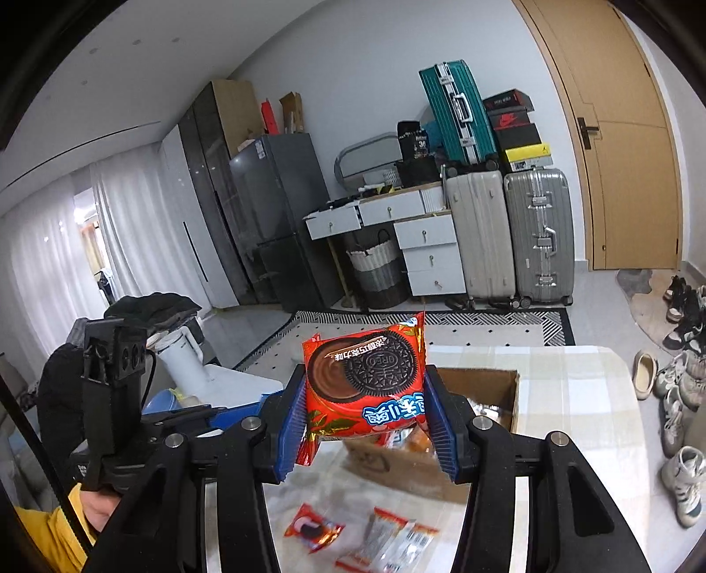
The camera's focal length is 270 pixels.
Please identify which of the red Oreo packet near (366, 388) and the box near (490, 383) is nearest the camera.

the red Oreo packet

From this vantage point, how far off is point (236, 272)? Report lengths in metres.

2.775 m

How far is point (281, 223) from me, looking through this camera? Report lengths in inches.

80.1 in

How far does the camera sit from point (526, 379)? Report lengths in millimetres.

417 mm

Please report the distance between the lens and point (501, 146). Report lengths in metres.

1.216 m

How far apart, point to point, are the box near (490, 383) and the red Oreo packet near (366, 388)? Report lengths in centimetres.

31.2 cm

